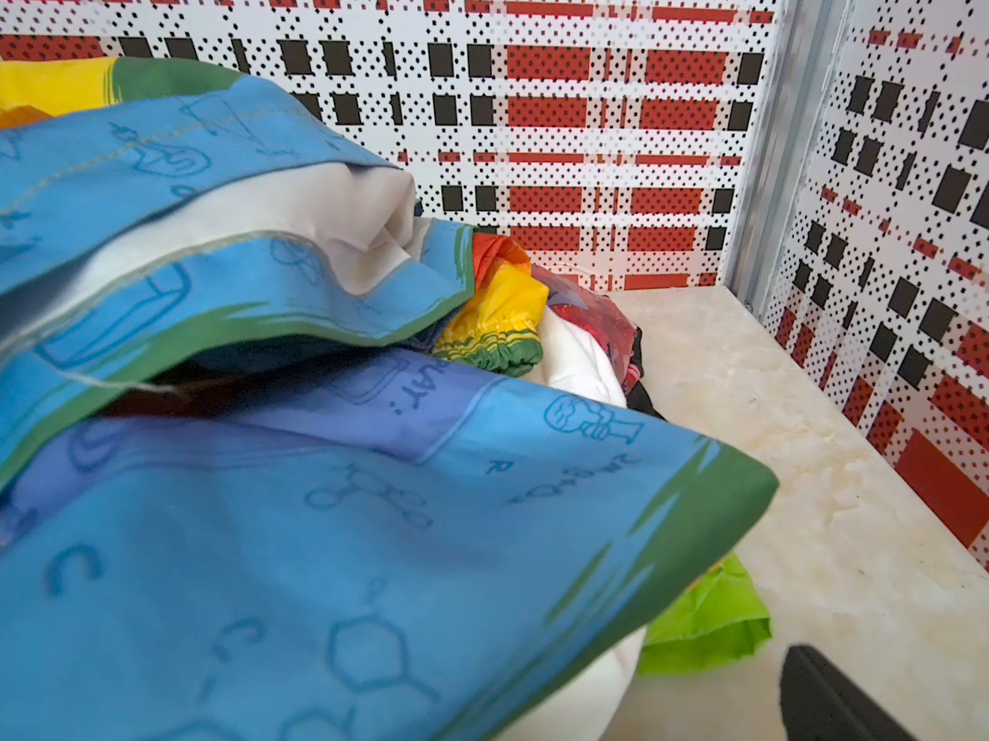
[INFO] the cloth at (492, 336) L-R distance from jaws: Left 0.7 in.
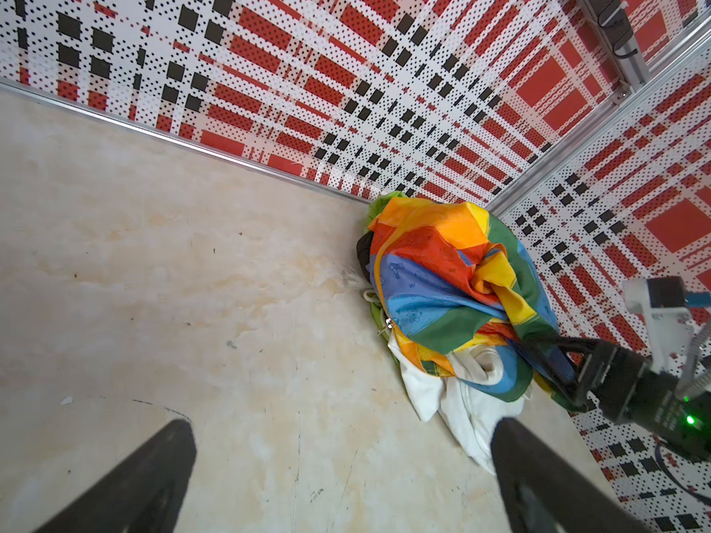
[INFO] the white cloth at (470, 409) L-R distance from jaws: Right 6.6 in.
